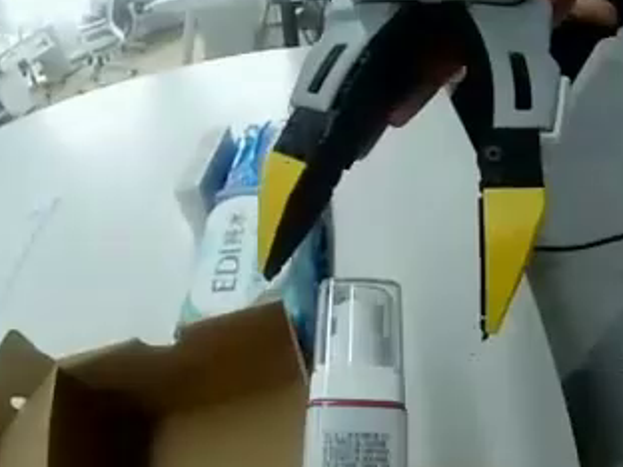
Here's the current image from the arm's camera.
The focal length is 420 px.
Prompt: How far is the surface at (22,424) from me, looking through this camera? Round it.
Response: 22 cm

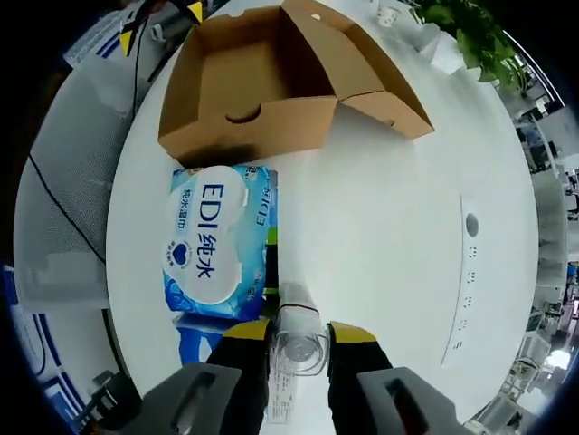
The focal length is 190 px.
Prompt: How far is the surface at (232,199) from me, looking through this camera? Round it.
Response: 14 cm

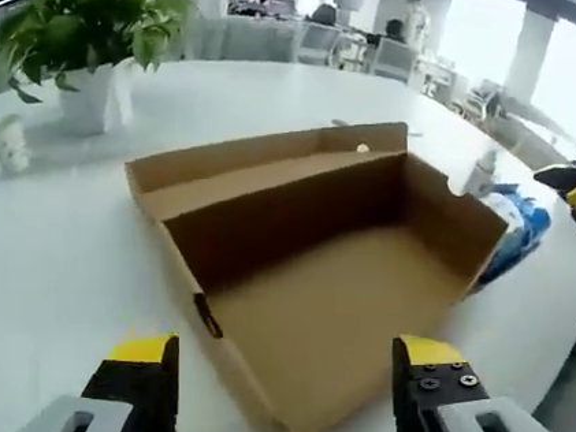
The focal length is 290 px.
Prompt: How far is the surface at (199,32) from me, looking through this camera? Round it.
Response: 96 cm

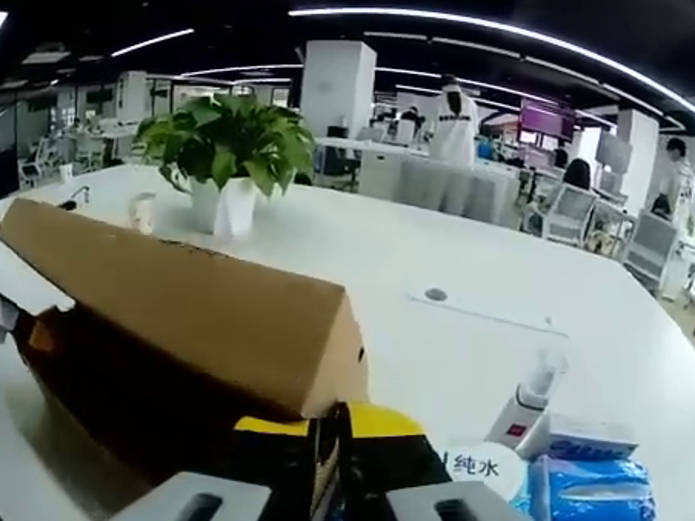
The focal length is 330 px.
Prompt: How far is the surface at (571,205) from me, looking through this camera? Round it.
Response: 230 cm

